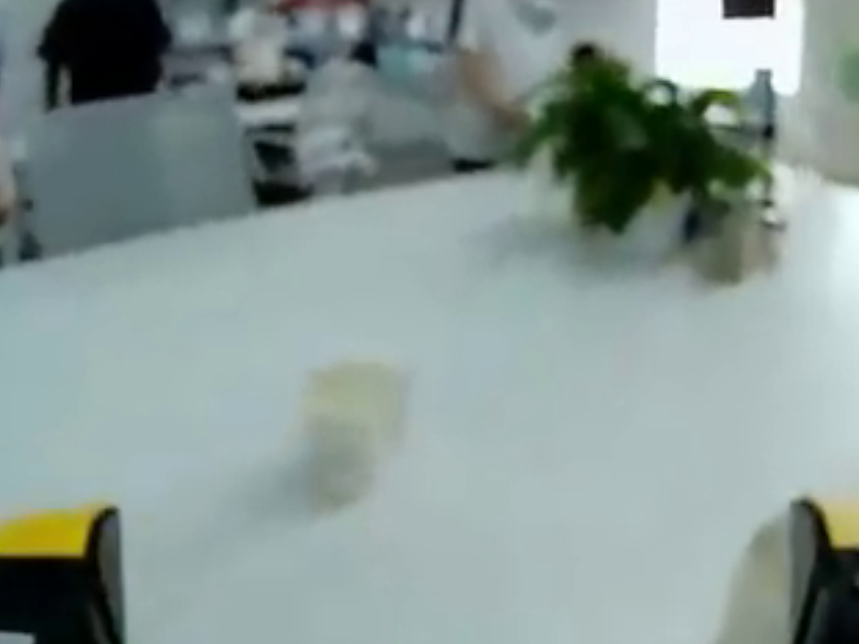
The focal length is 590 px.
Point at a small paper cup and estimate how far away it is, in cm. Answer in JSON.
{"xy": [354, 424], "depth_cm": 37.4}
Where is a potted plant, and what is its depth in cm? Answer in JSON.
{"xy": [631, 147], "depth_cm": 74.1}
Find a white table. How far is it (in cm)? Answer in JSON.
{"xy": [545, 327], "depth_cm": 67.4}
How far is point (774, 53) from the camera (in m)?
4.781
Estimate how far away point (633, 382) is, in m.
0.557
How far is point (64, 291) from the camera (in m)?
0.754
